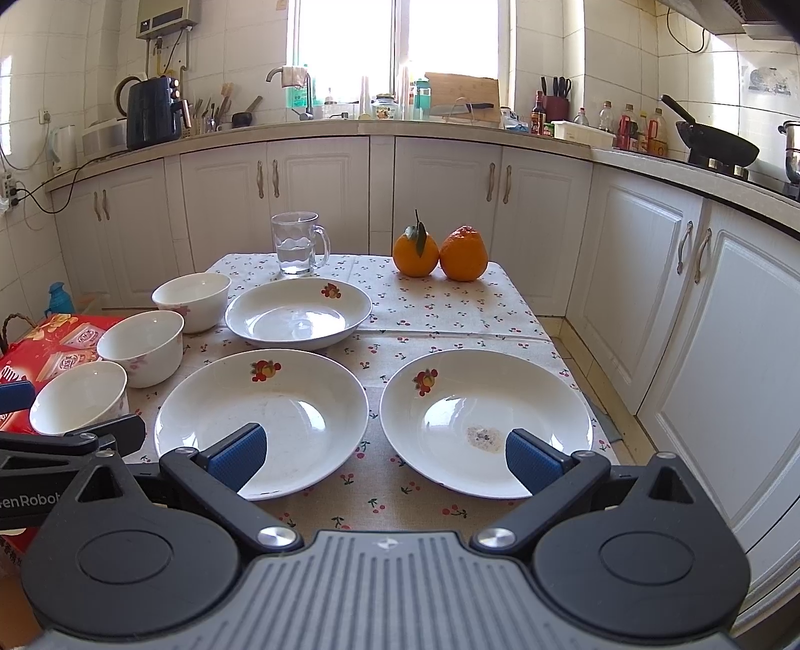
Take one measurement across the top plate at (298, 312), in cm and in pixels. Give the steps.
Real size ≈ 17.8 cm
Opposite edges: (225, 314), (369, 314)
Apparent size = 369 − 225 = 144 px
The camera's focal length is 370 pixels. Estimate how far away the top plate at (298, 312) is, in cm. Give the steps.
Distance = focal length × real size / apparent size = 370 × 17.8 / 144 = 45.7 cm
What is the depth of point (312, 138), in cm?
113.7
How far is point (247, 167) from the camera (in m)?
1.19
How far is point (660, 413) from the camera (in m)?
0.82
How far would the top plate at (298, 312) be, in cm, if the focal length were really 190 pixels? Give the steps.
Distance = focal length × real size / apparent size = 190 × 17.8 / 144 = 23.5 cm
